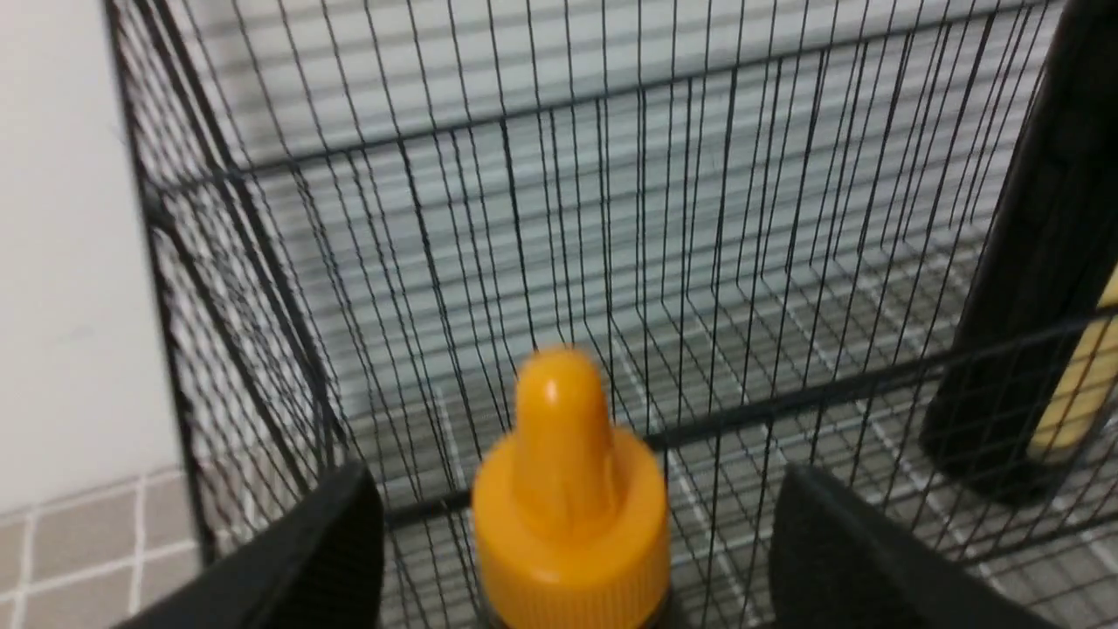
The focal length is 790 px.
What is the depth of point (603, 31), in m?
0.290
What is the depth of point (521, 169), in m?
0.323
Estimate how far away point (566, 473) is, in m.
0.111
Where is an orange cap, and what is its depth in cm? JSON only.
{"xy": [568, 490], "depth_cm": 11.2}
